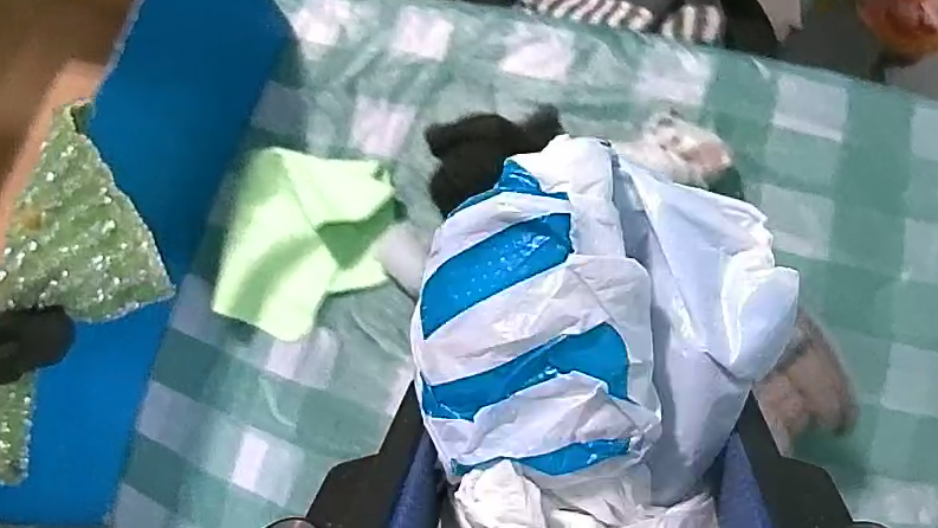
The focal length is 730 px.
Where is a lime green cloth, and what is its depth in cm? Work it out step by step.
Location: (308, 225)
Edges: (292, 340), (318, 157)
Span in pixels = sqrt((318 - 292)**2 + (340 - 157)**2) = 185 px
Real span ~ 9.1 cm
Distance from the camera = focal length * real span / span in pixels = 730 * 9.1 / 185 = 35.9 cm
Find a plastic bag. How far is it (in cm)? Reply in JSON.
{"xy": [603, 310], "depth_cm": 8.9}
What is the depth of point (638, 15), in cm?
60.4
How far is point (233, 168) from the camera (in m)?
0.376
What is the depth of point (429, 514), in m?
0.095
